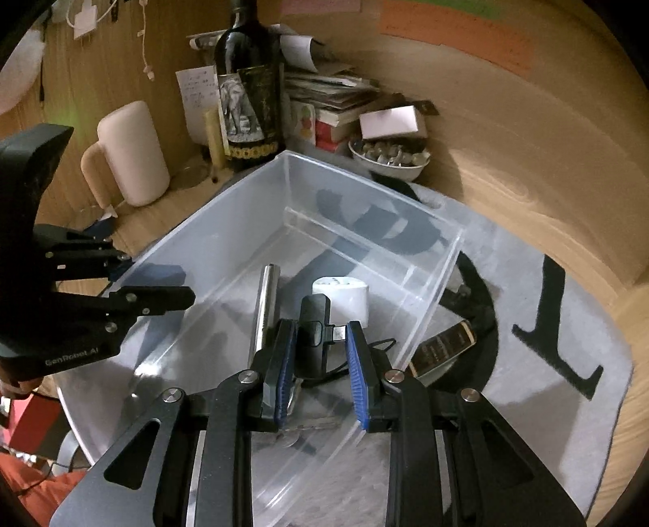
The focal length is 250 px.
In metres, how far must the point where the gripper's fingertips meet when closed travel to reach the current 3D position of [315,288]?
0.036

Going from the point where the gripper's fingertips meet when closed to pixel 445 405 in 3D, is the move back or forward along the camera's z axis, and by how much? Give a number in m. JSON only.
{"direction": "back", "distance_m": 0.064}

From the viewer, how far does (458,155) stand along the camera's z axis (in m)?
0.287

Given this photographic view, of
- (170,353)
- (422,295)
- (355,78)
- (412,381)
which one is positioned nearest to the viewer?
(412,381)

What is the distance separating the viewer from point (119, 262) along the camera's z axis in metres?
0.134

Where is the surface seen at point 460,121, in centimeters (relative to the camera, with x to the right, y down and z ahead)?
(19.1, -19.8, 25.3)

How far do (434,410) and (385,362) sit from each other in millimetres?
29

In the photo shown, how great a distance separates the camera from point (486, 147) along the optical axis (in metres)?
0.251

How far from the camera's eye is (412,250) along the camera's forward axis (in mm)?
193

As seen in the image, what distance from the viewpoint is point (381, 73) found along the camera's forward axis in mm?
270

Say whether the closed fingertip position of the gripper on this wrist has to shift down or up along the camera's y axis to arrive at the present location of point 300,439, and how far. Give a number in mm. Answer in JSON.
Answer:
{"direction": "down", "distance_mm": 77}

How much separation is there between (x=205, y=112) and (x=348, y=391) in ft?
1.275

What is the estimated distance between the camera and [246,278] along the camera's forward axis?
8.52 inches

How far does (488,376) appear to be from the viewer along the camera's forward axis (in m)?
0.159

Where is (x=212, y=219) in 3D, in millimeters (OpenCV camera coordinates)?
(-78, -37, 171)

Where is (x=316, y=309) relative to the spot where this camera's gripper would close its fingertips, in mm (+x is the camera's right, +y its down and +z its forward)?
(-2, -14, 8)

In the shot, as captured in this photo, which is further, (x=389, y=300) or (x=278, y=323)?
(x=389, y=300)

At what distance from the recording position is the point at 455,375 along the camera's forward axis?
0.535ft

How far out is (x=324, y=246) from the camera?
0.238 metres

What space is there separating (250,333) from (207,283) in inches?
2.26

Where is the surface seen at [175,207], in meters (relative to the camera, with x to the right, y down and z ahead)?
(-0.200, -0.087, 0.303)

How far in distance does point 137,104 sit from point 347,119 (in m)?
0.284

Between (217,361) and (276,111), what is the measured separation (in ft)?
0.879

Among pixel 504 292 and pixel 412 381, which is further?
pixel 504 292

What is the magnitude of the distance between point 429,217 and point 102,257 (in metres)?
0.230

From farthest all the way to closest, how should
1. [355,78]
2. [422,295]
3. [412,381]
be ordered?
1. [355,78]
2. [422,295]
3. [412,381]

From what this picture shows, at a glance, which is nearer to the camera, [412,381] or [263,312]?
[412,381]
